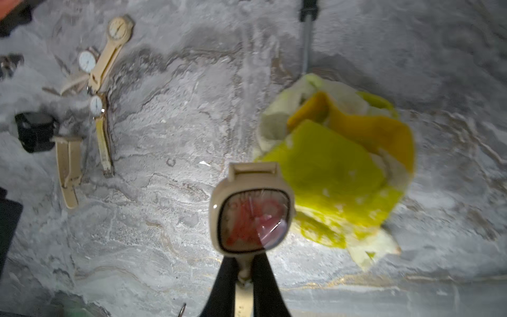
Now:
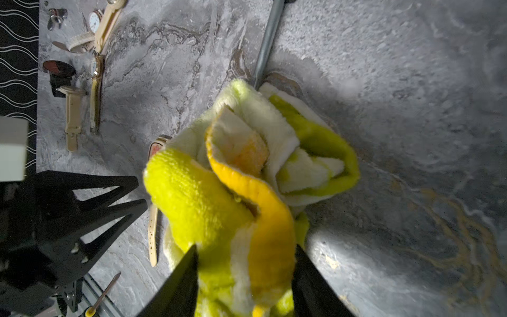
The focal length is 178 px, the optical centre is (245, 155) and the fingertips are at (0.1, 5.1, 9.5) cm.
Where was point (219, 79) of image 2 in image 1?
[264, 84]
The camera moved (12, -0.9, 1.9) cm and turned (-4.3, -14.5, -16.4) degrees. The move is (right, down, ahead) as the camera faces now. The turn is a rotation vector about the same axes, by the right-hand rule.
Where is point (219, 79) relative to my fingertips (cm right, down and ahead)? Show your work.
In image 1: (264, 84)
Lens distortion: small
With the camera's turn undone = (264, 84) rotated by (4.3, 14.5, 16.4) degrees = (337, 78)
Parallax in x = 337 - 219 = 118 px
Pixels from centre = 337 - 245 = 92 px
Depth = (focal length * move right - pixels from centre * move ahead) / parallax = (178 * 12 - 92 * 1.9) / 118 = (2136 - 174.8) / 118 = 1961.2 / 118 = 16.6 cm
Right of the camera: about -2.4 cm
Down from the camera: about -6.6 cm
Offset = (right, down, depth) - fingertips = (-2.4, -6.6, 16.6) - (0.1, 5.1, 9.5) = (-2.5, -11.7, 7.1) cm
If I closed now, would that point be between the fingertips? no
